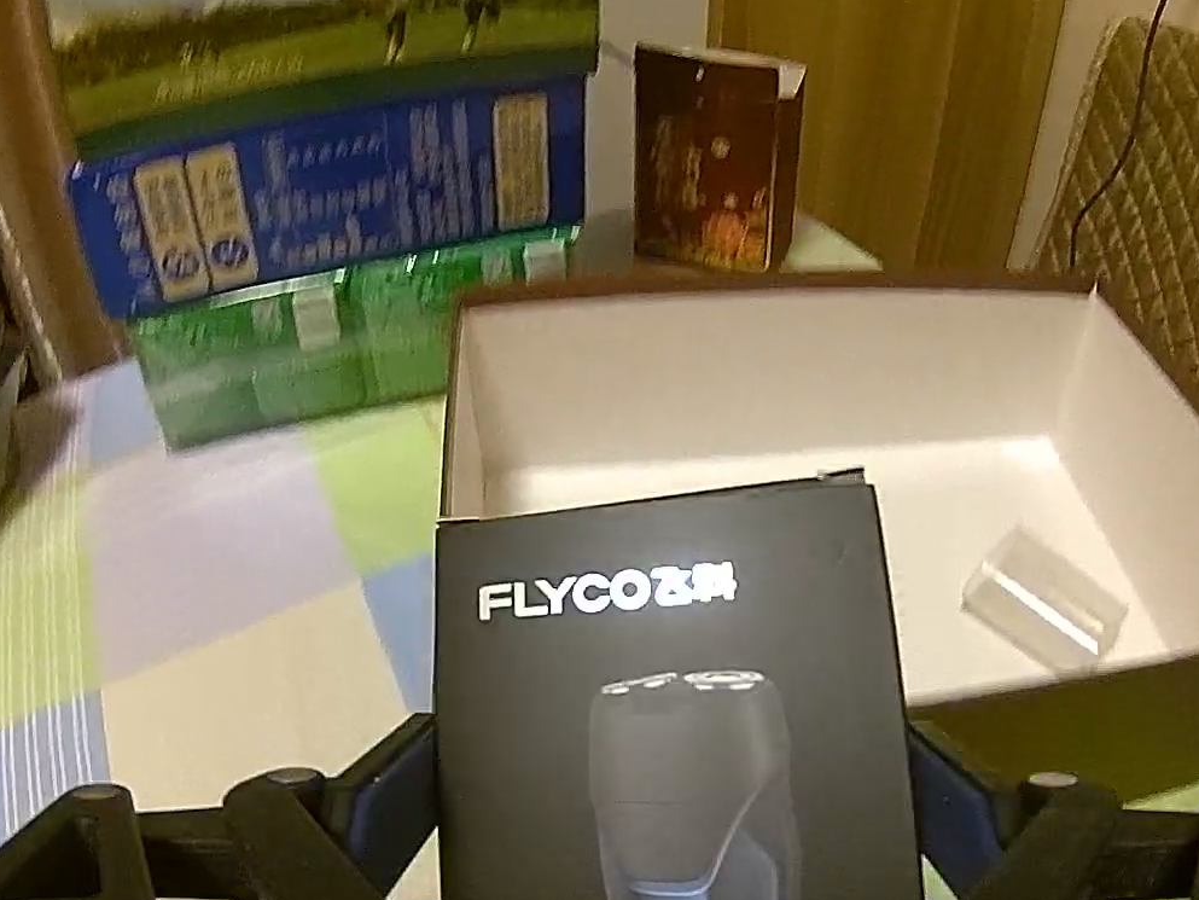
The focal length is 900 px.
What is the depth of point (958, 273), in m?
0.436
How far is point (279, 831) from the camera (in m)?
0.083
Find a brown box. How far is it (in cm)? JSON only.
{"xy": [990, 408], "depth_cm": 49.6}
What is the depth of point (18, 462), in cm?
46.1
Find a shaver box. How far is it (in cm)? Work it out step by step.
Position in the image: (675, 714)
Opposite edges: (441, 773), (905, 728)
Size in the image = √((905 - 441)² + (773 - 728)²) = 466 px
Actual size ≈ 6.5 cm
Distance = focal length × actual size / size in the image = 900 × 6.5 / 466 = 12.6 cm
